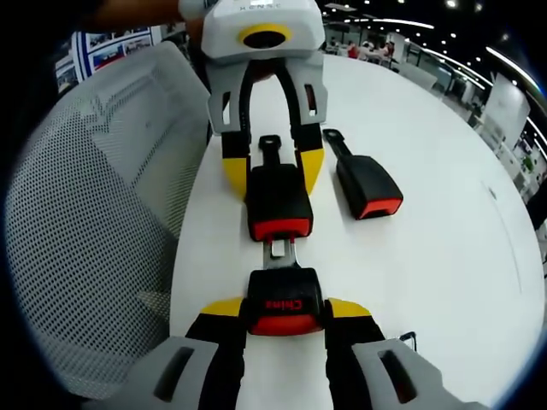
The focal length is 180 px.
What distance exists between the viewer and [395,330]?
0.10 meters

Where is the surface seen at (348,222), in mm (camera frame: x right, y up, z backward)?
(67, -11, -167)

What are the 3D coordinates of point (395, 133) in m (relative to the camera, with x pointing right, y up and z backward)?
(0.225, 0.150, -0.275)

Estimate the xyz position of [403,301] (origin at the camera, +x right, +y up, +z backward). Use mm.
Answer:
(112, -81, -119)

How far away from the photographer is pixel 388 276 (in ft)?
0.44

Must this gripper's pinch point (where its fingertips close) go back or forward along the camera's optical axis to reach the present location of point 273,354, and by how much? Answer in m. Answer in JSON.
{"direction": "back", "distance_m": 0.023}

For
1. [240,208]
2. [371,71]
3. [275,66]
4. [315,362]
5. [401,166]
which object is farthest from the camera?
[371,71]

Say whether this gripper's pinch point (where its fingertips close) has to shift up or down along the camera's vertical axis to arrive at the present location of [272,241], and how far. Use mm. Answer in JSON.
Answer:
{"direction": "up", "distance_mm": 37}

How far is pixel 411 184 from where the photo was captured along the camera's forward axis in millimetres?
197

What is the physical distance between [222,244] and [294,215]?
7.0 centimetres

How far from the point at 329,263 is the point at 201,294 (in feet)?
0.36

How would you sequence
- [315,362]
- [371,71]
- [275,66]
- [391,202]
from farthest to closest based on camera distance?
[371,71]
[391,202]
[275,66]
[315,362]

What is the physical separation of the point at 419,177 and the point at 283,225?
22.5 cm

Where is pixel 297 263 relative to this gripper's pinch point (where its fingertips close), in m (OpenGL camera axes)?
(0.010, 0.020, -0.015)

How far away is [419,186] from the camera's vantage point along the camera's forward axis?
0.645 feet

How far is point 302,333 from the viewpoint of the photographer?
0.10 meters

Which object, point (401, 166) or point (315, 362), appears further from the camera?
point (401, 166)

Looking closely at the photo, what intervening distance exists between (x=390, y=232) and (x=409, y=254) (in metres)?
0.03

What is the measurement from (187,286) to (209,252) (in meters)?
0.04

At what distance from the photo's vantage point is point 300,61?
10.8cm

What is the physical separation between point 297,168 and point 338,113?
0.730 ft

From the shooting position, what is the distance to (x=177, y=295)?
125mm

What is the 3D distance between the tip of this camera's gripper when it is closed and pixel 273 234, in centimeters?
4.8

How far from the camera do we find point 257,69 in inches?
4.89

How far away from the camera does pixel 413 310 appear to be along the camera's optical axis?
11.2cm

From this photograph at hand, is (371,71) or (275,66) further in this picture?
(371,71)
